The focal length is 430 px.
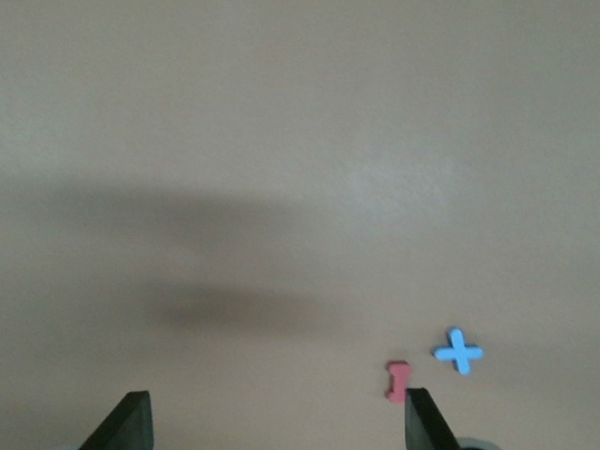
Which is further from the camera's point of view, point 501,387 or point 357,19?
point 501,387

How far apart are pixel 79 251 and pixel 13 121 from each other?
0.346 feet

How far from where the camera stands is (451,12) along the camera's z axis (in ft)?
1.068

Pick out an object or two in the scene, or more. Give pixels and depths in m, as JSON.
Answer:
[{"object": "blue plus", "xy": [458, 351], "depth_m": 0.337}, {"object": "dark red letter", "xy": [397, 379], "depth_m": 0.337}]

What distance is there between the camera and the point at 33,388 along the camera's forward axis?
0.334m

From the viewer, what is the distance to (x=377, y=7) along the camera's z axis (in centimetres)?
32.4

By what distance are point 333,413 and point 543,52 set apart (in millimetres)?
328

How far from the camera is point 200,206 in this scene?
12.97 inches

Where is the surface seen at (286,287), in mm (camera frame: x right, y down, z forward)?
(-10, 49, 336)

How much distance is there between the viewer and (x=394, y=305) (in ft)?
1.113

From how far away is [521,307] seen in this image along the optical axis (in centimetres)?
34.3

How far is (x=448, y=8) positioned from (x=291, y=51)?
0.403 feet

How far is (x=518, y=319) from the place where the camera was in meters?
0.343

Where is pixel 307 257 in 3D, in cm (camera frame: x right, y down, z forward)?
(0.6, 2.6, 33.5)

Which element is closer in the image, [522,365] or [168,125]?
[168,125]

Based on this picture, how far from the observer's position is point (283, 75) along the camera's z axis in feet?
1.066
